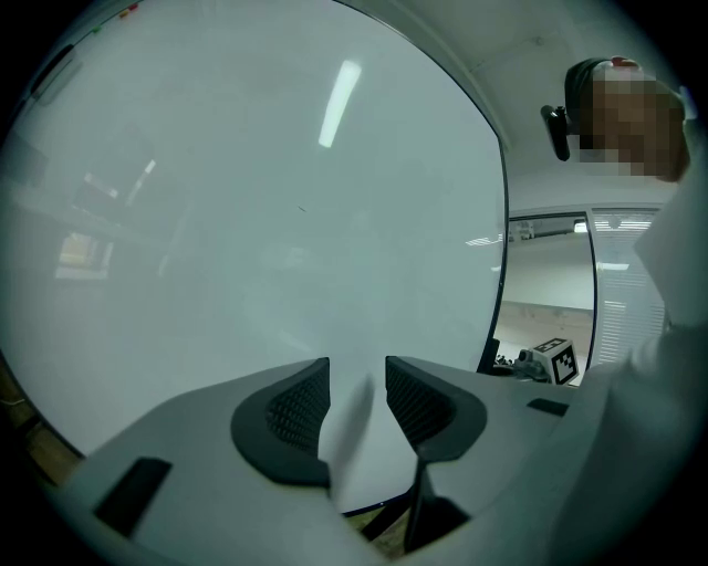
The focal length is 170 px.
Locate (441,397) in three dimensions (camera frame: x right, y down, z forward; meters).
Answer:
(0.032, 0.043, 0.050)

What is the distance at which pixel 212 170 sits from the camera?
0.403 ft

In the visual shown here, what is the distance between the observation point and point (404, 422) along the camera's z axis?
7.6 cm

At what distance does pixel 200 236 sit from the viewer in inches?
5.08

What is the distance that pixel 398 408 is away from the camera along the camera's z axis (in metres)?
0.082

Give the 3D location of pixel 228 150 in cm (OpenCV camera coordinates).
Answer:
(-13.5, -13.9, 12.7)

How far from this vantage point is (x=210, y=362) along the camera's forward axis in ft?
0.431

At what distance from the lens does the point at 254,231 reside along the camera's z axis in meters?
0.156

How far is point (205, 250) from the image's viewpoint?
133mm

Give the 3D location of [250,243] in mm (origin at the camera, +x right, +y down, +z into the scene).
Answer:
(-107, -38, 155)

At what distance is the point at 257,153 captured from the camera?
141mm

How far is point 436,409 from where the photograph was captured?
2.03 inches
